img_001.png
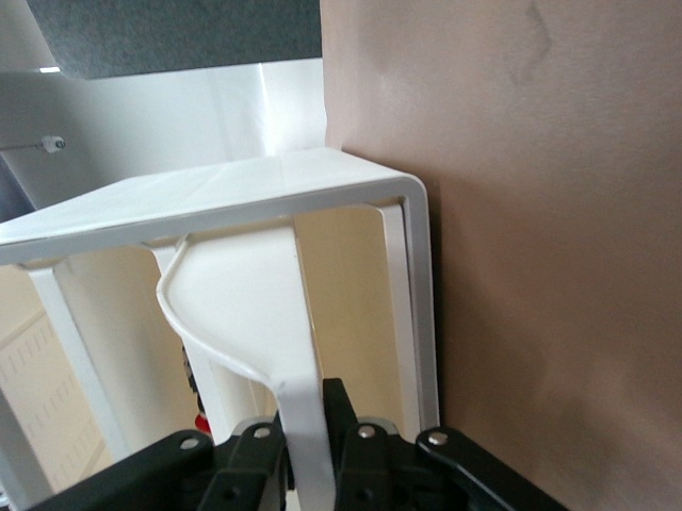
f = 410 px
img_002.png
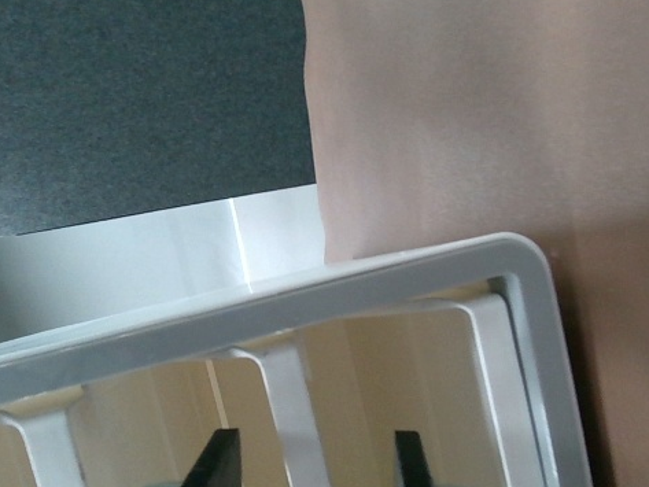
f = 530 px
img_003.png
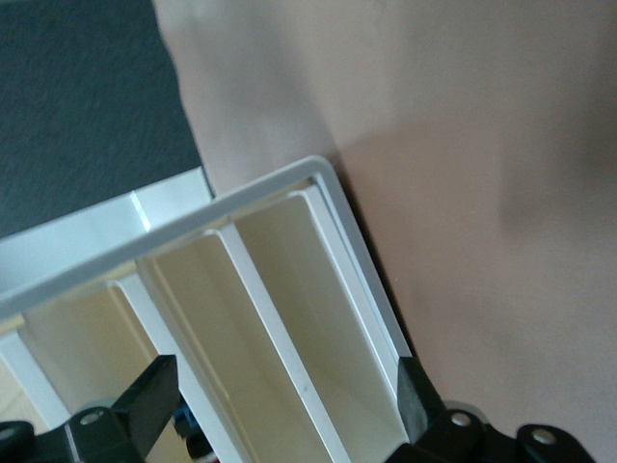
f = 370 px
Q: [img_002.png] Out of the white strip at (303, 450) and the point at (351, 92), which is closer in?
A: white strip at (303, 450)
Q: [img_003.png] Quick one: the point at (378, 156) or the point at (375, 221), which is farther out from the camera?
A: point at (375, 221)
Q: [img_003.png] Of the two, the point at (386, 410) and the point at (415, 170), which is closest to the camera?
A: point at (415, 170)
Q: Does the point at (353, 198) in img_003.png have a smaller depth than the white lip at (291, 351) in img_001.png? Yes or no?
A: No.
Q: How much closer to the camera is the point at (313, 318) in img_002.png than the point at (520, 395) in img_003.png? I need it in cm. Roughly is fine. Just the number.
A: 6
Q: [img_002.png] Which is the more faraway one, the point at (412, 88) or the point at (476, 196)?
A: point at (412, 88)
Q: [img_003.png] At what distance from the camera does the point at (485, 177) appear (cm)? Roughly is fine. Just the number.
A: 17
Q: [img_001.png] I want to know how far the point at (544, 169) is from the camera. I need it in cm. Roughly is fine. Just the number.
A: 14
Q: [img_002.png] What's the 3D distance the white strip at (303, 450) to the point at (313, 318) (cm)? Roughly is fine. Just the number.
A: 4
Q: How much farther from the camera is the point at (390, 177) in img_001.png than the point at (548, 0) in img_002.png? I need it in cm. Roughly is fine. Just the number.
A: 8
